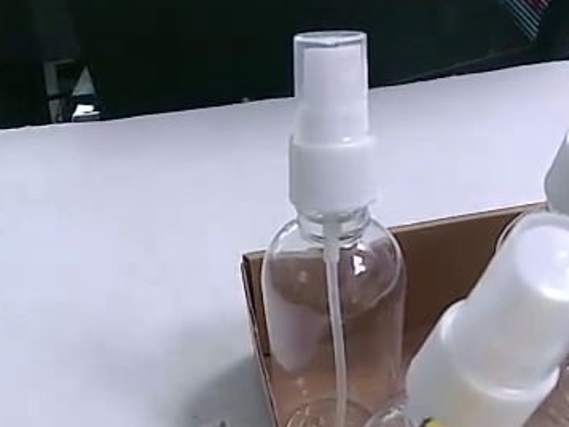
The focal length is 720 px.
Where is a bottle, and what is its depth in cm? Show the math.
Position in the image: (335, 279)
Endpoints: (265, 256), (402, 256)
Apparent span = 402 - 265 = 137 px
True span ≈ 4.1 cm
Depth = focal length × true span / apparent span = 720 × 4.1 / 137 = 21.5 cm
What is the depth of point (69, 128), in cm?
47.9
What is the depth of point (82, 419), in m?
0.29
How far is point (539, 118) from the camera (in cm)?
45.4
